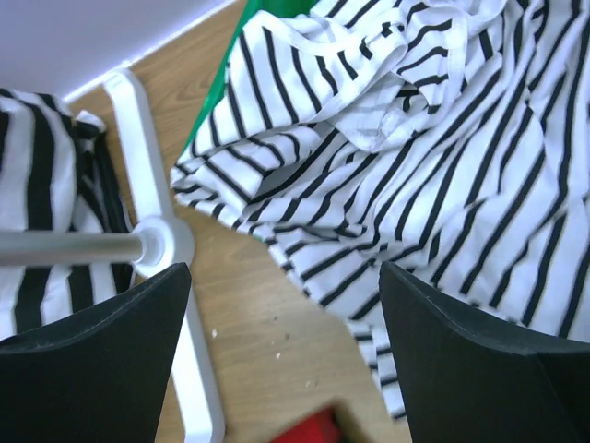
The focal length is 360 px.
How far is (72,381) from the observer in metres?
0.072

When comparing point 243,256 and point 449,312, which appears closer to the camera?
point 449,312

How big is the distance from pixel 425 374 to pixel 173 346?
8.5cm

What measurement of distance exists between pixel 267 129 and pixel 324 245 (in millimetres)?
86

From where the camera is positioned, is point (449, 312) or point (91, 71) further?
point (91, 71)

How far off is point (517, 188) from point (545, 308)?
2.87 inches

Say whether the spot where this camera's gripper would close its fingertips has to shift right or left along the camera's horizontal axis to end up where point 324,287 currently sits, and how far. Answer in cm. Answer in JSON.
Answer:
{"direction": "right", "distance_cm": 2.2}

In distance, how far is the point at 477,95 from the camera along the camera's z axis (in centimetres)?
22.5

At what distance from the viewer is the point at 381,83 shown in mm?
247

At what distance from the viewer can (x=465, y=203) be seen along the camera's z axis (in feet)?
0.774

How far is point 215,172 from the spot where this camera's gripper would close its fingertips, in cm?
11.8

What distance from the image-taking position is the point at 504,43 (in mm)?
219

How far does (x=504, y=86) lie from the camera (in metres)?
0.220

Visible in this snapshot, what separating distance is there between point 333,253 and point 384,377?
77 millimetres

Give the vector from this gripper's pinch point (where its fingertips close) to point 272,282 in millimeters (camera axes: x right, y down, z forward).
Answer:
(-15, 31, 159)

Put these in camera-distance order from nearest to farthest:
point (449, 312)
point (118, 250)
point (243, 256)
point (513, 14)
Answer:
point (449, 312) → point (513, 14) → point (118, 250) → point (243, 256)

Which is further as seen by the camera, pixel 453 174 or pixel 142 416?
pixel 453 174

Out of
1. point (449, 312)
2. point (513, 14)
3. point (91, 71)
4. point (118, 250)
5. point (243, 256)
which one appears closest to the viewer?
point (449, 312)

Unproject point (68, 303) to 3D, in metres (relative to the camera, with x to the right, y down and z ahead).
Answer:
(-0.183, 0.064, 0.287)

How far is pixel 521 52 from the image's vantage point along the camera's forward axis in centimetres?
22.3

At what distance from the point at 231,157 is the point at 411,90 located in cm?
12.9

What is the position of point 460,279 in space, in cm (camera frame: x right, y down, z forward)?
(10.4, 3.5, 22.9)

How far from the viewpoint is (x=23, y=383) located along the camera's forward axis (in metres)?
0.059

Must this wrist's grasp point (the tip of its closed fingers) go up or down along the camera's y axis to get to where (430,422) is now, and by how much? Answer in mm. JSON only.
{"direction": "down", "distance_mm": 31}

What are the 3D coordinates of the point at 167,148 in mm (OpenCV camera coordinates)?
(-129, -75, 359)

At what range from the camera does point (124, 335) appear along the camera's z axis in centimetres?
9.3

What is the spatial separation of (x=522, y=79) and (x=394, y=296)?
183 millimetres
